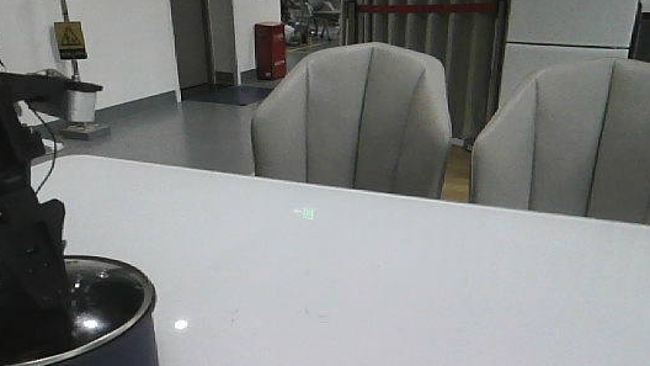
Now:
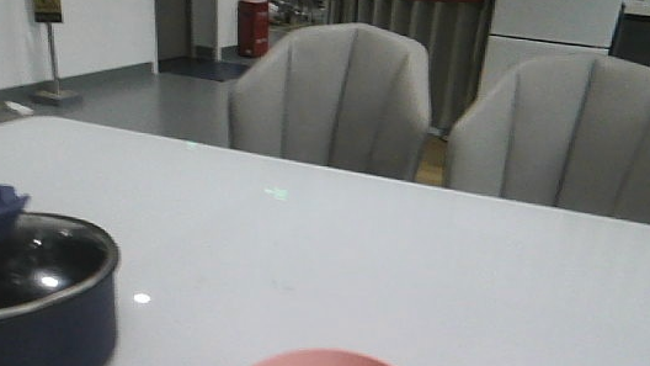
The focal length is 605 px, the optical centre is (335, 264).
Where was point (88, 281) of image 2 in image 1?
[126, 322]
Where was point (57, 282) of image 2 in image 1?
[98, 325]
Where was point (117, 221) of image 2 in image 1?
[151, 255]
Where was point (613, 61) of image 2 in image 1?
[634, 62]
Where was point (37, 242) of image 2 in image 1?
[76, 285]
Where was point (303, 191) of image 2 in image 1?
[330, 215]
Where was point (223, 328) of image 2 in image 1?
[260, 359]
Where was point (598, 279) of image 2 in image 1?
[636, 289]
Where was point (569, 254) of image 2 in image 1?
[603, 265]
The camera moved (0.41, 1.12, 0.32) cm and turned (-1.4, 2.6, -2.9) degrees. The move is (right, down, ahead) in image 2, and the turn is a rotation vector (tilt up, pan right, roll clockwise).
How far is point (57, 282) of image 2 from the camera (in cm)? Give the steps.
Match in image 1: (98, 325)
Lens distortion: small
Without the rotation = (98, 325) rotated by (1.4, -2.6, 2.9) degrees = (64, 298)
Shift in y = 298 - 282 = 16 px
Pixels from centre = 298 - 264 = 34 px
Depth = (focal length * move down - pixels from centre * move ahead) / shift = (605 * 1.12 - 34 * 0.32) / 16 = (677.6 - 10.88) / 16 = 666.72 / 16 = 41.7 cm
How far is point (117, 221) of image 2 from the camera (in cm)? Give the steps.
Match in image 1: (151, 255)
Lens distortion: small
Without the rotation = (151, 255) rotated by (1.4, -2.6, 2.9) degrees = (121, 230)
Shift in y = 230 - 221 = 9 px, too small to triangulate
Depth ~ 74.3 cm
